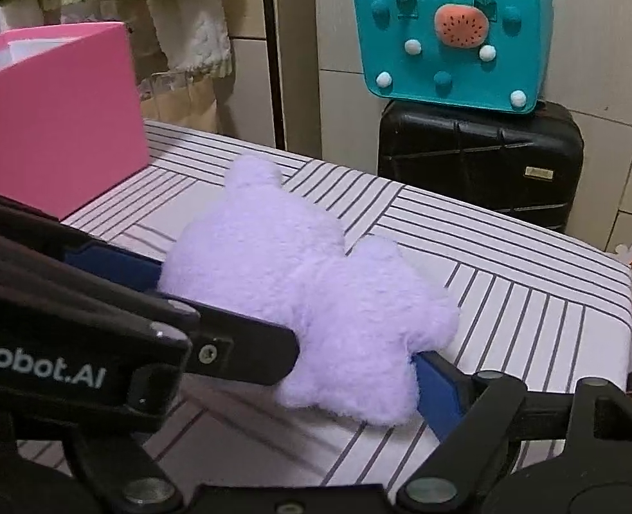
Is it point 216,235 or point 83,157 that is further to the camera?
point 83,157

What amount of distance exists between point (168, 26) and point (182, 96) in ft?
0.657

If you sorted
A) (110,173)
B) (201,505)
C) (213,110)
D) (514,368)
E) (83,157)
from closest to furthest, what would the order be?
(201,505) → (514,368) → (83,157) → (110,173) → (213,110)

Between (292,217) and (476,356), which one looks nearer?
(292,217)

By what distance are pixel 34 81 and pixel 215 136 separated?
160 millimetres

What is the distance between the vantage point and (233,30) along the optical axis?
1131mm

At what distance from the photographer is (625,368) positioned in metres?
0.181

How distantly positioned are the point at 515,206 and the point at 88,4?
908 millimetres

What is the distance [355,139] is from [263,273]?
931 mm

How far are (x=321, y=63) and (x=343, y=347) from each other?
932mm

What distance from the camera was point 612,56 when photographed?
0.697m

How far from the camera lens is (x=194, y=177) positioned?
31.7 cm

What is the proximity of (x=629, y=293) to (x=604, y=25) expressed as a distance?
71.6 centimetres

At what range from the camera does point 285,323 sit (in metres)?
0.142

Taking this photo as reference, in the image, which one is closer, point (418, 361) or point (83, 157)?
point (418, 361)

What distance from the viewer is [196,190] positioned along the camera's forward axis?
30.2 centimetres

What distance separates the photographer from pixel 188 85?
3.503 ft

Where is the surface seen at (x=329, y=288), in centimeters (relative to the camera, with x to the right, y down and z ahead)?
(0.4, 1.0, 14.5)

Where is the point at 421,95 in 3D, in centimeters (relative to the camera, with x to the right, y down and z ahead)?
(17.3, -26.0, 73.6)

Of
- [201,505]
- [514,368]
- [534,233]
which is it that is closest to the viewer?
[201,505]

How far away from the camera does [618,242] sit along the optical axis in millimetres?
895

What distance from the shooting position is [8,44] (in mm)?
355

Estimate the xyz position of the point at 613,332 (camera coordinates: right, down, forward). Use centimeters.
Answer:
(14.3, 3.7, 19.6)
